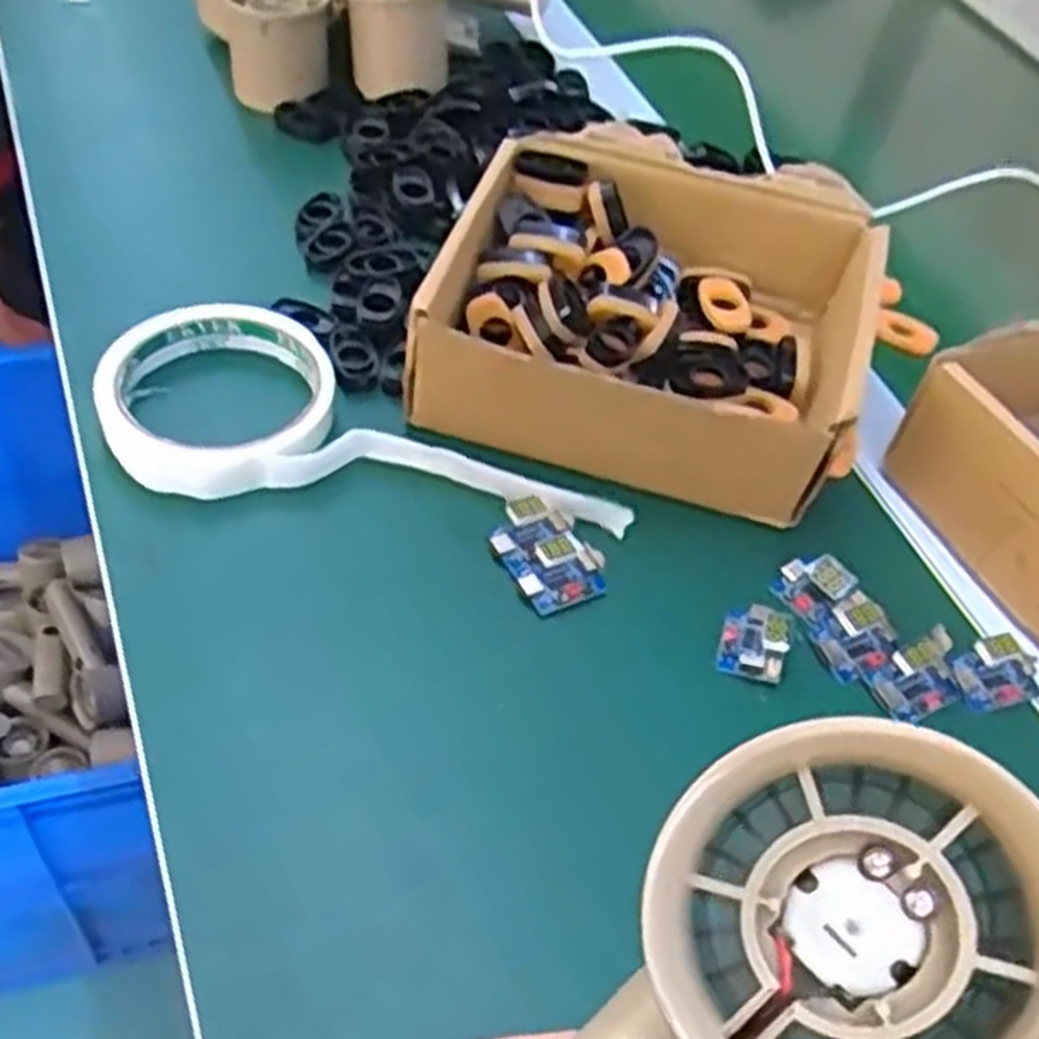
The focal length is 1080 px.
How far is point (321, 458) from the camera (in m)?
0.423
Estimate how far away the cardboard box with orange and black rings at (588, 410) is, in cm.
44.4
